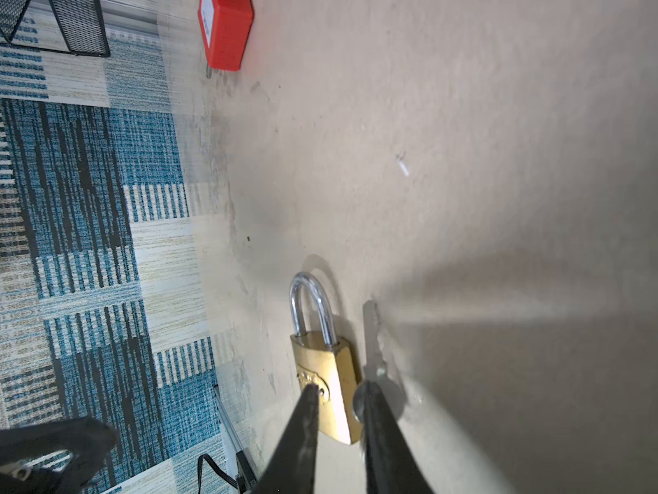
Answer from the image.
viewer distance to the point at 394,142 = 9.1 cm.
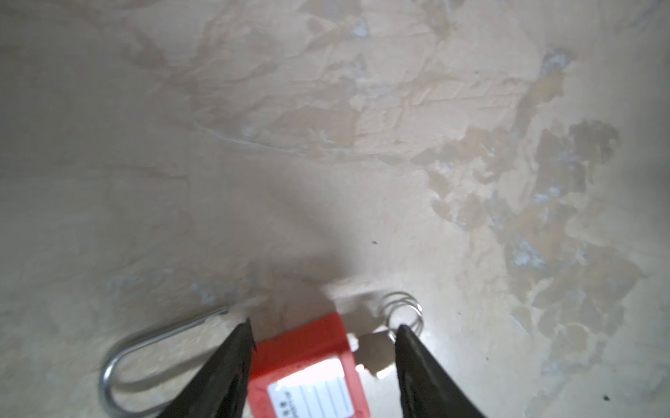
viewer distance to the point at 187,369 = 10.7 cm.
